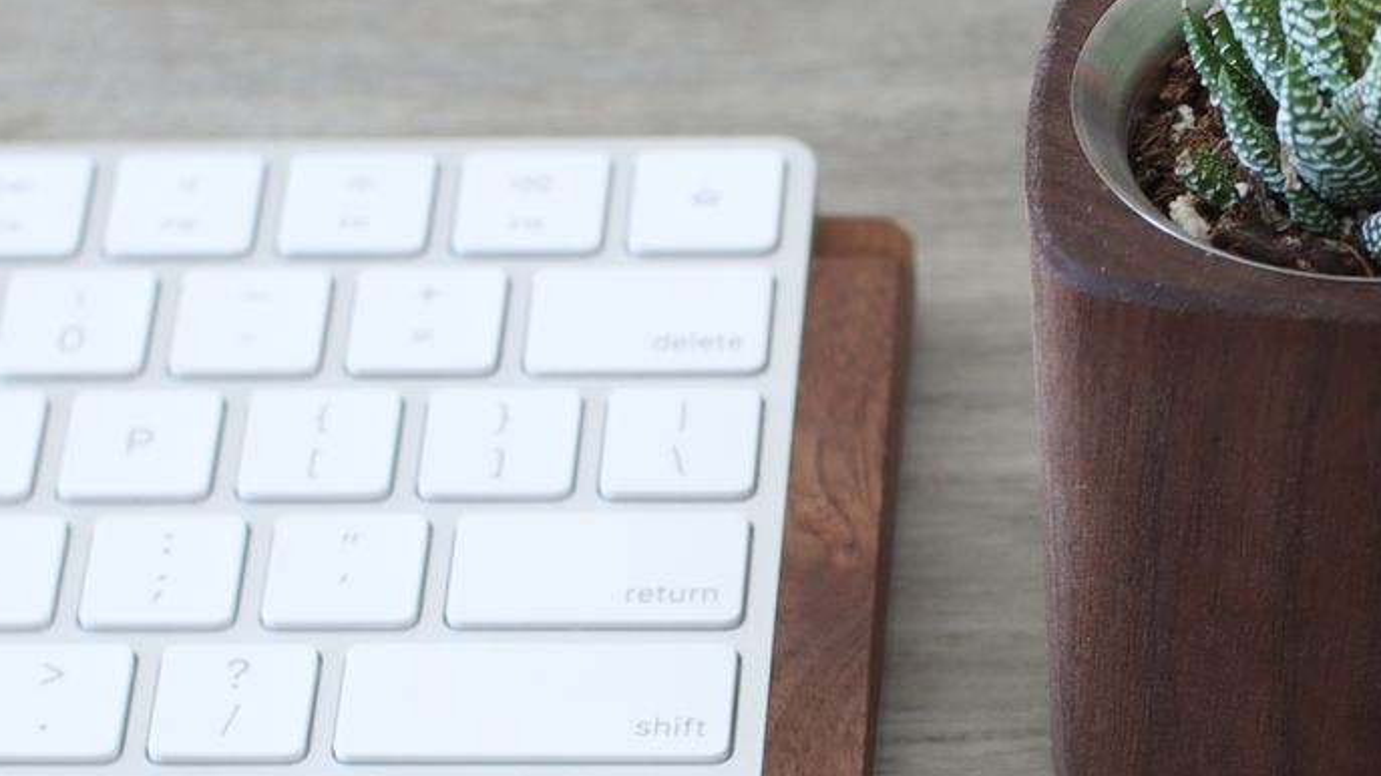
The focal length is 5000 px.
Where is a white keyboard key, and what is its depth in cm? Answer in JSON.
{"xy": [535, 700], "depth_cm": 54.4}
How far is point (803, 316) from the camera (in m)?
0.584
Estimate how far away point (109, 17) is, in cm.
66.3
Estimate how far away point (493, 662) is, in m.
0.546
